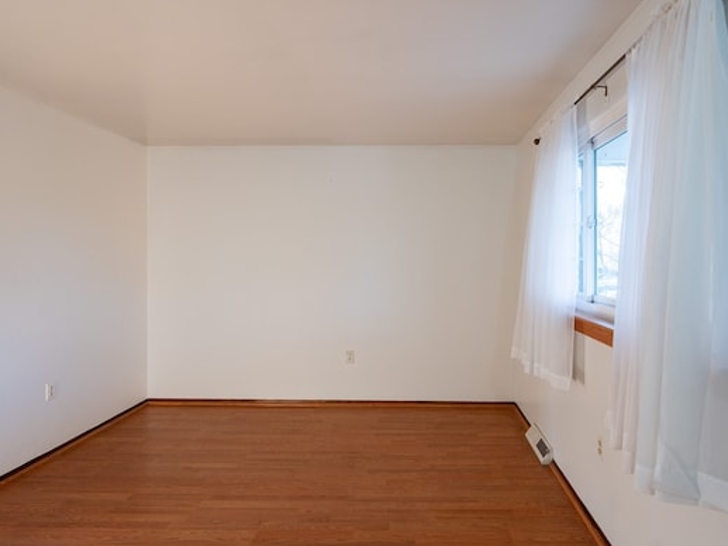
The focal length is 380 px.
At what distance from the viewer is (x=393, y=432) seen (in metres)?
2.83

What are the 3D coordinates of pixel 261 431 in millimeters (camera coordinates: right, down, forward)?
(-775, 1189, 2836)

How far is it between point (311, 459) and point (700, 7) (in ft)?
8.75

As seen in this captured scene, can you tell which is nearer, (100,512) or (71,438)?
(100,512)

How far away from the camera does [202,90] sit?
222 cm

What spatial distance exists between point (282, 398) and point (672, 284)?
300 centimetres

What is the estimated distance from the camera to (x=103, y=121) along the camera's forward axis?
2.73 m

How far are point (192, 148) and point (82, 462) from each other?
8.23 feet

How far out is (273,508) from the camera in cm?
193

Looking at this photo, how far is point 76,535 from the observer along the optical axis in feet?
5.69

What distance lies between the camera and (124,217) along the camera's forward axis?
309cm

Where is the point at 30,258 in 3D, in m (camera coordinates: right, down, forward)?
(-2.05, -0.09, 2.31)

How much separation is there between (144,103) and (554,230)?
259cm

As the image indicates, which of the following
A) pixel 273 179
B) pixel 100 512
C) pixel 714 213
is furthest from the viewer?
pixel 273 179

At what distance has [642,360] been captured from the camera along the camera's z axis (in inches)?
46.3

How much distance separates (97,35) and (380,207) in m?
2.18

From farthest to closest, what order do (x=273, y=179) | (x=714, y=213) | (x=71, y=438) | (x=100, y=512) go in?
(x=273, y=179) > (x=71, y=438) > (x=100, y=512) > (x=714, y=213)

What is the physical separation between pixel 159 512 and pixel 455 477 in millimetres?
1594

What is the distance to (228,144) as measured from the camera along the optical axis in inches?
130

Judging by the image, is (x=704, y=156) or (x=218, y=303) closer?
(x=704, y=156)

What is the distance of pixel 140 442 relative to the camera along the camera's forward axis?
2.65 metres

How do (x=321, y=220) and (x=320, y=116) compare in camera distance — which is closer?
(x=320, y=116)

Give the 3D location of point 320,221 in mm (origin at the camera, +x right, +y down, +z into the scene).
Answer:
(-388, -448, 3354)
